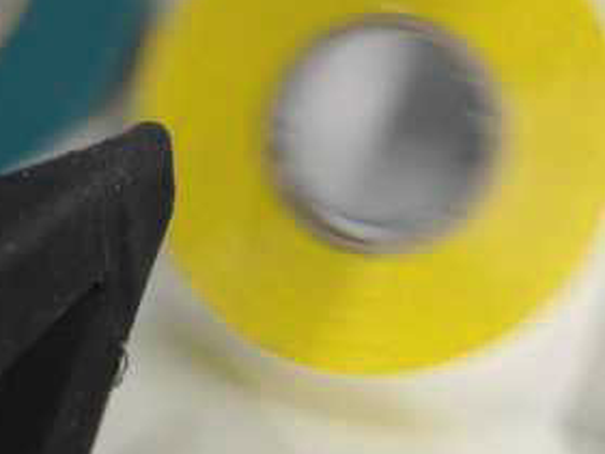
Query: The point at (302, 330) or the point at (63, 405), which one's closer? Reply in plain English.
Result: Depth-wise, of the point at (63, 405) and the point at (302, 330), the nearer is the point at (63, 405).
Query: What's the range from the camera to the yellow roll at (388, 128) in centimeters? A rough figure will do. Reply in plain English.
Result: The camera is separated from the yellow roll at (388, 128) by 22 centimetres.
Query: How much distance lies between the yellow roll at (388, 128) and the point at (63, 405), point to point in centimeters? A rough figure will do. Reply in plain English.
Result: Measured point to point, the yellow roll at (388, 128) and the point at (63, 405) are 9 centimetres apart.
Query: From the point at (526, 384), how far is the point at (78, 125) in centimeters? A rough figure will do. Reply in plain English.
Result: The real-world distance between the point at (526, 384) and the point at (78, 125) is approximately 8 centimetres.
